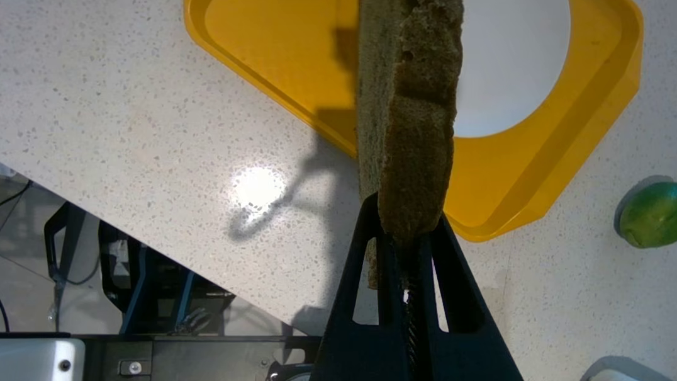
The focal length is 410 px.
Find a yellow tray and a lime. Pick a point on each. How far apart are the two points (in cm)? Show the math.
Yellow tray: at (521, 187), depth: about 44.7 cm
Lime: at (659, 213), depth: about 42.6 cm
Difference across the image: about 14.3 cm
Depth difference = 44.7 - 42.6 = 2.1 cm
Total distance = sqrt(difference across the image^2 + depth difference^2) = sqrt(14.3^2 + 2.1^2) = 14.5 cm
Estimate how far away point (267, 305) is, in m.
0.447
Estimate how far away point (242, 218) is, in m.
0.423
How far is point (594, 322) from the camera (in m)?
0.512
